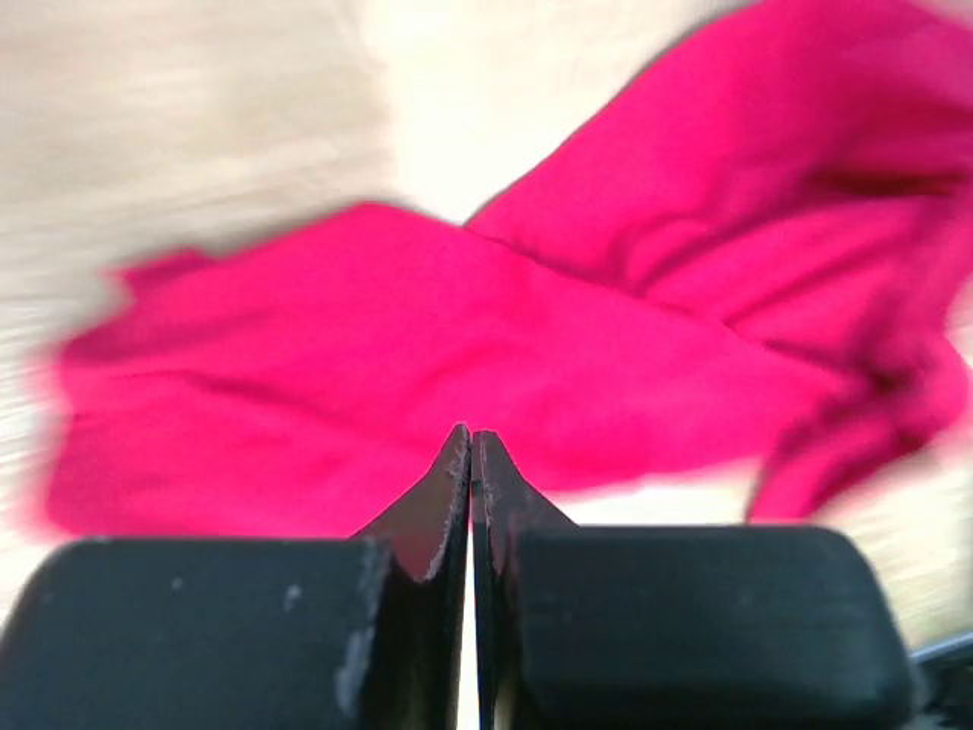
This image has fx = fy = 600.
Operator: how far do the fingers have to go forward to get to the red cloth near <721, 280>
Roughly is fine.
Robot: 0.16m
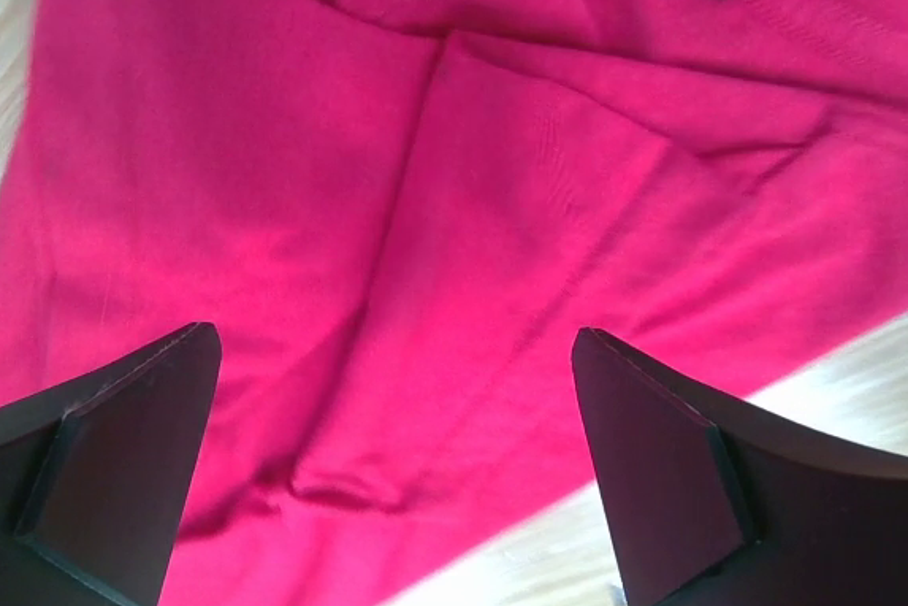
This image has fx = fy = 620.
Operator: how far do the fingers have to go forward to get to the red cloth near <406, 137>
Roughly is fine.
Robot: 0.05m
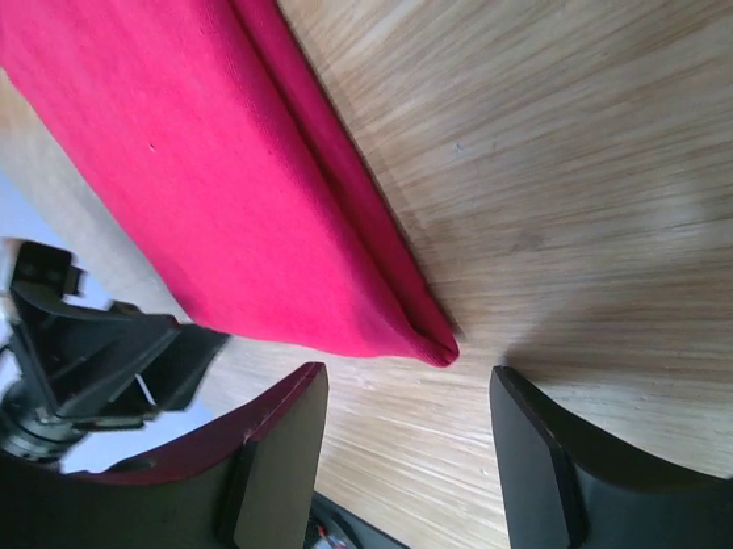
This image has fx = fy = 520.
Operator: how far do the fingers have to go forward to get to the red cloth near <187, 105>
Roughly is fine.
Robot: 0.06m
